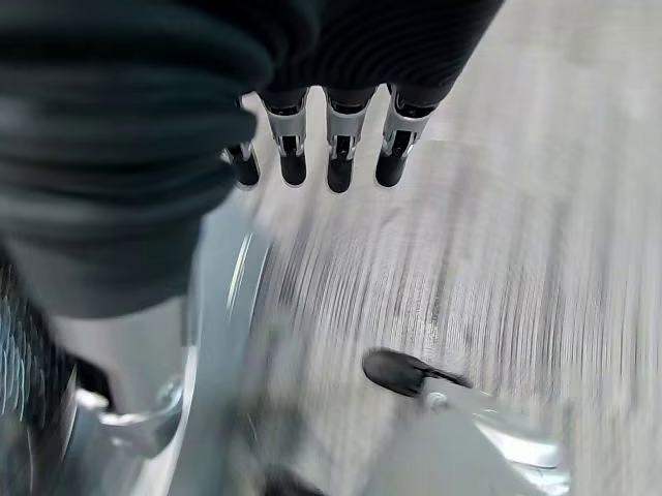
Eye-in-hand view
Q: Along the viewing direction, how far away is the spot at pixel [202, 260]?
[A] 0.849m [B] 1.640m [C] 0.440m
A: [C]
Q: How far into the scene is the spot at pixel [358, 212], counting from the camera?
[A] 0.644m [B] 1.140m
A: [A]
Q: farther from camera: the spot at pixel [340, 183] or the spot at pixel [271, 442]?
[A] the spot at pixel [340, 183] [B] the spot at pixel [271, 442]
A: [B]
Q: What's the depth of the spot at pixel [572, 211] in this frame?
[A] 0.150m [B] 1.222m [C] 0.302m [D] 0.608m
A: [D]
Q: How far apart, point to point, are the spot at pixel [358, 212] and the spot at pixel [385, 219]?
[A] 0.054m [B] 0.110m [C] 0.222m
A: [A]
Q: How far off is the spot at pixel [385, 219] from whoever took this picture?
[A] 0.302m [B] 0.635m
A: [B]
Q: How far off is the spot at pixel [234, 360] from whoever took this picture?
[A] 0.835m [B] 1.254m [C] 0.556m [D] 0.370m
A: [C]
